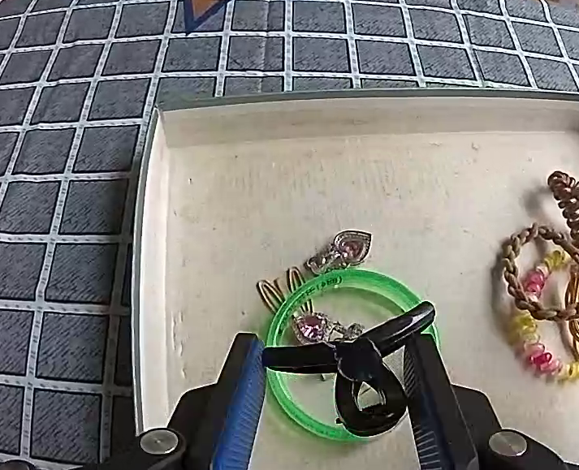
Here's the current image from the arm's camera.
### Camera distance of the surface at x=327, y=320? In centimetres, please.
It's about 22.0 centimetres away.

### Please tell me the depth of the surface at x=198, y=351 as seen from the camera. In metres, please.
About 0.222 metres.

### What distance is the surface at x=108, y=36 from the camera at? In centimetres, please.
Depth: 32.6 centimetres.

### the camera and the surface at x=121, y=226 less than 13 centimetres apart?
No.

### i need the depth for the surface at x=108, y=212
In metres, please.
0.258 metres, roughly.

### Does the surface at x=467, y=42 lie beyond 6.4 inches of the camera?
Yes.

